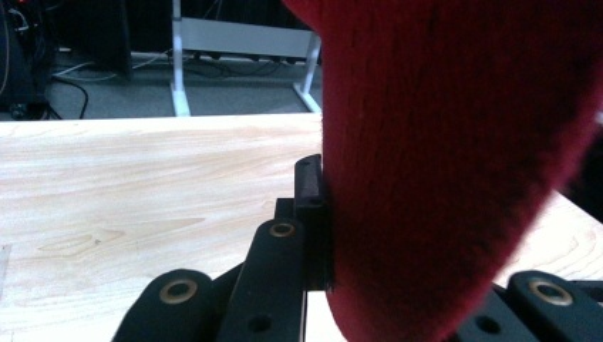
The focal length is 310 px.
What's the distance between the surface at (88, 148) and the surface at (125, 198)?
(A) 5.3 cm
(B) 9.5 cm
B
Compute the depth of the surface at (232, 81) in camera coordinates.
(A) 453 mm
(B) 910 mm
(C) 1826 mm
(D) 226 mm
C
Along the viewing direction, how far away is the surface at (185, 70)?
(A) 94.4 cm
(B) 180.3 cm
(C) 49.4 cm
B
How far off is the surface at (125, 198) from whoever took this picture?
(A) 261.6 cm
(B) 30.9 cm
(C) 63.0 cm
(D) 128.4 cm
B
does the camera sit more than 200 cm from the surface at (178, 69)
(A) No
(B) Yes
A
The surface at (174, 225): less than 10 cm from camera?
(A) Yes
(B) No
B
